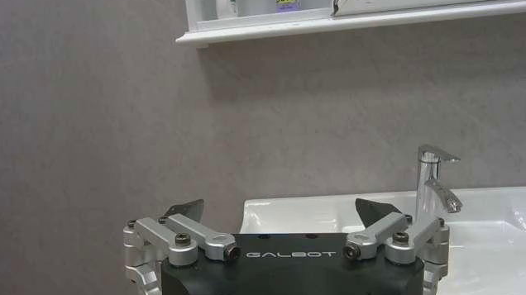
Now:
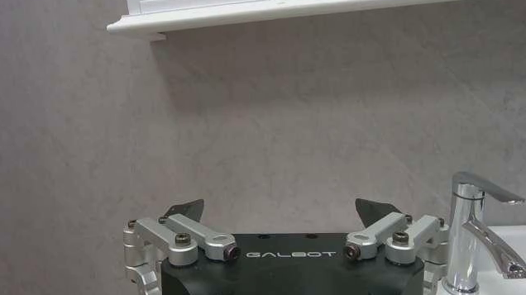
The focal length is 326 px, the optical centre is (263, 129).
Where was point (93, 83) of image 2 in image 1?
[153, 79]
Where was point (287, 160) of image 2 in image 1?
[298, 138]
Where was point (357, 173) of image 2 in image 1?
[350, 149]
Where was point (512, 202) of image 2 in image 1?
[452, 160]
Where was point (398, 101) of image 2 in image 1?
[380, 94]
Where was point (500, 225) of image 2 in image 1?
[459, 188]
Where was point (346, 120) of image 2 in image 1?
[342, 108]
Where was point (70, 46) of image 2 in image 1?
[137, 52]
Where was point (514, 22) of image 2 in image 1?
[464, 36]
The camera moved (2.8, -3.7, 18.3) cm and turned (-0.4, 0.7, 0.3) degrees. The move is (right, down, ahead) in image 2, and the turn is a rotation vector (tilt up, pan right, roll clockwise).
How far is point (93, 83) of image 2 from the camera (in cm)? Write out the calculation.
Match in image 1: (153, 79)
Lens distortion: small
Without the rotation = (153, 79) rotated by (0.4, -0.7, -0.3) degrees = (148, 77)
Parallax in x = 148 − 93 = 55 px
Pixels from centre = 148 − 263 = -115 px
Depth = (focal length × move right − pixels from centre × move ahead) ÷ parallax = (326 × 2.8 − (-115) × 18.3) ÷ 55 = (912.8 − (-2104.5)) ÷ 55 = 3017.3 ÷ 55 = 54.9 cm
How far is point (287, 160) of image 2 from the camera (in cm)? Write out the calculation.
Match in image 1: (298, 138)
Lens distortion: small
Without the rotation = (298, 138) rotated by (0.4, -0.7, -0.3) degrees = (294, 136)
Parallax in y = 136 − 160 = -24 px
Pixels from centre = 136 − 129 = 7 px
Depth = (focal length × move down − pixels from centre × move ahead) ÷ parallax = (326 × (-3.7) − 7 × 18.3) ÷ (-24) = (-1206.2 − 128.1) ÷ (-24) = -1334.3 ÷ (-24) = 55.6 cm
